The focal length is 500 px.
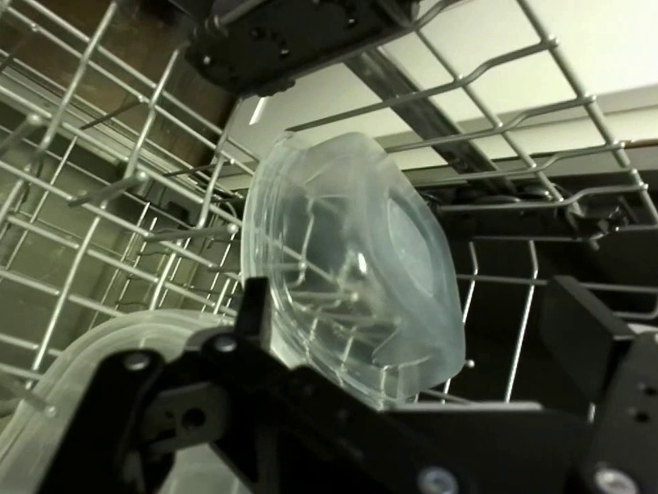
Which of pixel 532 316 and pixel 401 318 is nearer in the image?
pixel 401 318

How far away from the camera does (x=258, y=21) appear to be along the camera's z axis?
0.866ft

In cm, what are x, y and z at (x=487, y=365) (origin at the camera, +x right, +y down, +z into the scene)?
(12.5, 9.4, 40.1)

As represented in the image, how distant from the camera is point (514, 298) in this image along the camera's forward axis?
41.2 centimetres

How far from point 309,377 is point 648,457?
55 millimetres

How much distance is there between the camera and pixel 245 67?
298mm

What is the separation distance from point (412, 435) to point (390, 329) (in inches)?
8.19

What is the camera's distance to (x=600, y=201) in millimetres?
336

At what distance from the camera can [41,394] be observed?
218mm

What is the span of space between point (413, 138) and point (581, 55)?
142 millimetres

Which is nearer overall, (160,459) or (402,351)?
(160,459)

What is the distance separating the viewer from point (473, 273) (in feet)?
1.46

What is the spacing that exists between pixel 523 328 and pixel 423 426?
12.56 inches

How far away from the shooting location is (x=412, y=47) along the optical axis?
1.713 feet

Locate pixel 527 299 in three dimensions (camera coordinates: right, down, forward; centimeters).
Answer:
(15.5, 4.1, 39.8)

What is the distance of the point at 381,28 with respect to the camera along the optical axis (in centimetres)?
23.8

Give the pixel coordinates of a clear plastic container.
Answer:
[351,267]
